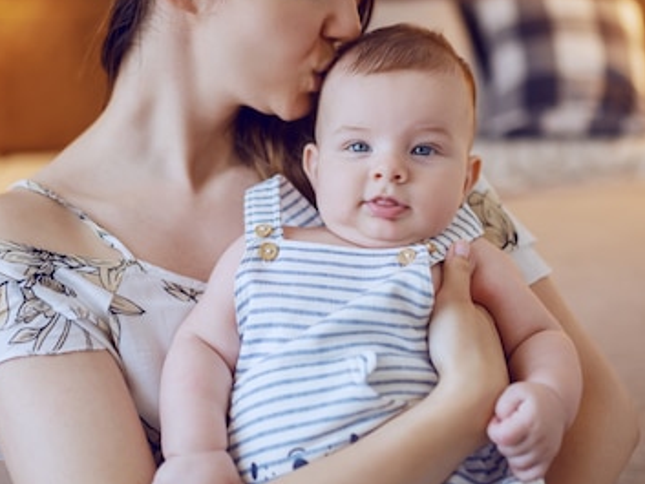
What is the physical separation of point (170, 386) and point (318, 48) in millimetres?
408

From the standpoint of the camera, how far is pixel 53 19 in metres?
2.84

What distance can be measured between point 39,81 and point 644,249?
1.69m

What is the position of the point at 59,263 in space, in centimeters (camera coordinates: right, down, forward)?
(-27, 2, 106)

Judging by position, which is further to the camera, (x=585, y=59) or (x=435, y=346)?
(x=585, y=59)

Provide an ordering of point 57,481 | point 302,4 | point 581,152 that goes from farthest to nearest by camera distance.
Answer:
point 581,152, point 302,4, point 57,481

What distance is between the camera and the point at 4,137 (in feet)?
9.63

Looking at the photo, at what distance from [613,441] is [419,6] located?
1879mm

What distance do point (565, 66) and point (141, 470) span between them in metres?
2.04

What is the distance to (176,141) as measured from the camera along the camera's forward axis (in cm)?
125

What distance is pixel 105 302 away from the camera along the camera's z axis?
106 cm

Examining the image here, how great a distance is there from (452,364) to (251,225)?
10.1 inches

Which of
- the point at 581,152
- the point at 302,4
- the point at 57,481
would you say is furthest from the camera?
the point at 581,152

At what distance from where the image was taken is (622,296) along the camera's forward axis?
2105 mm

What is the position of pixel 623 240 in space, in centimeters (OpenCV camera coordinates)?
(68, 0, 235)

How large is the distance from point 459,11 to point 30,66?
47.7 inches

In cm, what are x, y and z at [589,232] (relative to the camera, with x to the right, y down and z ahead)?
(62, -2, 239)

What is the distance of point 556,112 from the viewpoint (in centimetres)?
270

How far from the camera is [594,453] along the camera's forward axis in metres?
1.10

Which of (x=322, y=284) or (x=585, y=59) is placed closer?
(x=322, y=284)

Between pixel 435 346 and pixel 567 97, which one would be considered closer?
pixel 435 346

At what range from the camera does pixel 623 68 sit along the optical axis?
2.74m

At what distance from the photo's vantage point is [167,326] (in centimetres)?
108
